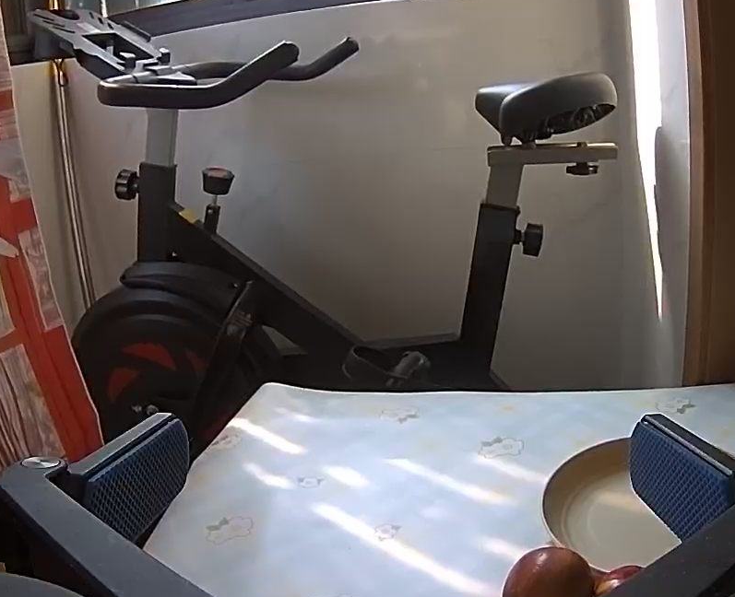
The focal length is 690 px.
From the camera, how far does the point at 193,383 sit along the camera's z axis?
1.222 meters

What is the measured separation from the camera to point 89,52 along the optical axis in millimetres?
965

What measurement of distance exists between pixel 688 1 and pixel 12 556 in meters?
0.749

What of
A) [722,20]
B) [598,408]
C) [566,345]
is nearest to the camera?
[722,20]

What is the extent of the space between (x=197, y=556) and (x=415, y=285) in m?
0.908

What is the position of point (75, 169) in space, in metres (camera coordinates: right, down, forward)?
(-0.657, -0.280, 1.423)

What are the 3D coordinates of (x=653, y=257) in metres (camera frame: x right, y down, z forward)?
(0.442, -0.060, 1.001)

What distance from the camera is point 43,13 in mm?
994

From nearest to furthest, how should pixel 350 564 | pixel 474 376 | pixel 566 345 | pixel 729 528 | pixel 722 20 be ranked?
pixel 729 528, pixel 350 564, pixel 722 20, pixel 474 376, pixel 566 345

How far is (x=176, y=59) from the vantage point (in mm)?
1320

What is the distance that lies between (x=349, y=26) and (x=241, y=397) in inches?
28.32

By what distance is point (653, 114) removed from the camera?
0.915 meters

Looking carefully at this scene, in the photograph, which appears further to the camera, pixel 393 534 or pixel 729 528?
pixel 393 534

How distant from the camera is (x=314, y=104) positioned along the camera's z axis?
1306 mm

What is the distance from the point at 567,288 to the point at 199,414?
753 mm

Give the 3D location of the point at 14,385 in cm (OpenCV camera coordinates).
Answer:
(-46.9, 12.0, 82.4)

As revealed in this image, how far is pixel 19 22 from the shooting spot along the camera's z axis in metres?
1.409

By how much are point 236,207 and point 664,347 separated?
890 mm

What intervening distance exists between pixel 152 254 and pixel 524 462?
0.787 m

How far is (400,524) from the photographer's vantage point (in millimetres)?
578

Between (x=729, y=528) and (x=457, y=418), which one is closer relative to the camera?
(x=729, y=528)

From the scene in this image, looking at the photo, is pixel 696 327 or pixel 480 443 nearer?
pixel 480 443

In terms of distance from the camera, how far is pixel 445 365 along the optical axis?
3.728 ft
